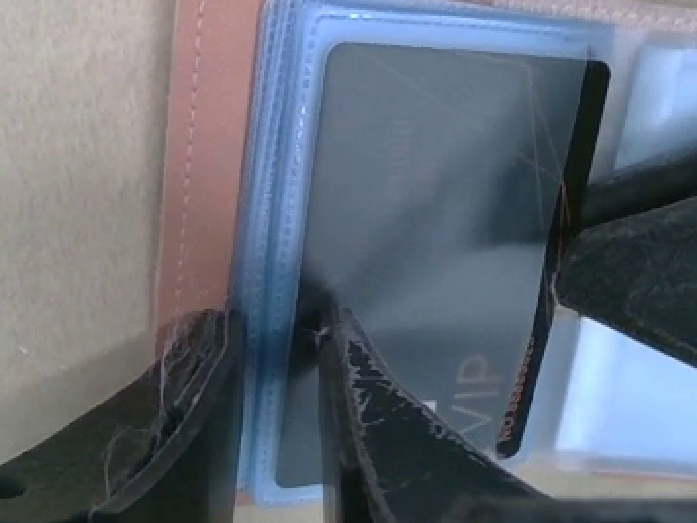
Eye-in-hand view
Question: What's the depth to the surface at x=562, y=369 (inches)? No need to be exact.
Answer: The estimated depth of the surface at x=562, y=369 from the camera is 7in.

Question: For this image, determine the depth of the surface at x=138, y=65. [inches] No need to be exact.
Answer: The camera is separated from the surface at x=138, y=65 by 5in.

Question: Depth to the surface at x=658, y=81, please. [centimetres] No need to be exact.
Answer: Relative to the camera, the surface at x=658, y=81 sits at a depth of 15cm.

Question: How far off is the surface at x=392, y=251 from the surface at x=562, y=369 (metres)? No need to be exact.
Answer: The distance of the surface at x=562, y=369 from the surface at x=392, y=251 is about 0.05m.

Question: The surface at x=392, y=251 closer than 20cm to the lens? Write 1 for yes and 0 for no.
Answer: 1

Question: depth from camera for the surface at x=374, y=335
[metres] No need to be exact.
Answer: The surface at x=374, y=335 sits 0.16m from the camera.

